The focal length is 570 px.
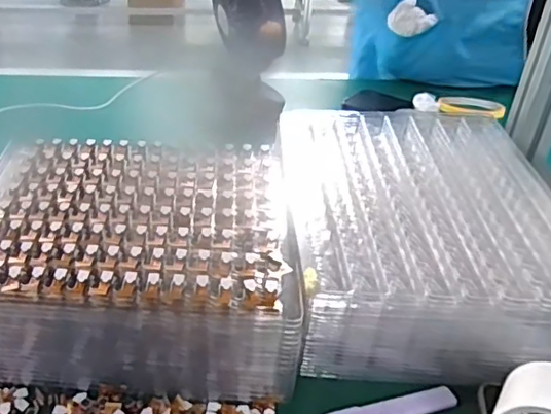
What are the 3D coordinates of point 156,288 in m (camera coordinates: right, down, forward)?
(-0.087, 0.059, 0.408)

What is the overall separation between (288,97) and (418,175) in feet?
1.482

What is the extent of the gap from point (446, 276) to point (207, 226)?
7.48 inches

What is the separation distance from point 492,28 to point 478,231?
0.540 m

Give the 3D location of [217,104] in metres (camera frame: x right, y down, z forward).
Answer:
(-0.092, -0.160, 0.881)

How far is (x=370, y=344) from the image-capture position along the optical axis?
49.6 cm

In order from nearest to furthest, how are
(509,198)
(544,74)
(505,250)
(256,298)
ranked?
(256,298)
(505,250)
(509,198)
(544,74)

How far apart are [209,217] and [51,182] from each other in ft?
0.506

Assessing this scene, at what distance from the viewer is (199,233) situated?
464 millimetres

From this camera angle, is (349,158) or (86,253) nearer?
(86,253)

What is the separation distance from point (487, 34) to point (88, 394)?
817mm

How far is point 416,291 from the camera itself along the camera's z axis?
1.556 ft

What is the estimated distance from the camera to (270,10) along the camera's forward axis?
76.7 centimetres

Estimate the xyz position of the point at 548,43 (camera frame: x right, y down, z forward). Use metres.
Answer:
(0.289, -0.179, 0.677)

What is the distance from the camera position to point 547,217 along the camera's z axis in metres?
0.561

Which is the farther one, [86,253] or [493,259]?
[493,259]

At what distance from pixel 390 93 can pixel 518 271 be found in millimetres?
624

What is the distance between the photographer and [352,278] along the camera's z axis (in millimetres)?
480

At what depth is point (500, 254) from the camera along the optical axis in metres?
0.514

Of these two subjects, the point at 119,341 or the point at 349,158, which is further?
the point at 349,158

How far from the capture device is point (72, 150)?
0.549 m

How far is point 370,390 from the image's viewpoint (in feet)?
1.615

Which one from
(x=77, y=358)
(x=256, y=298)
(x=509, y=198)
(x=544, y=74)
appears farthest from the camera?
(x=544, y=74)
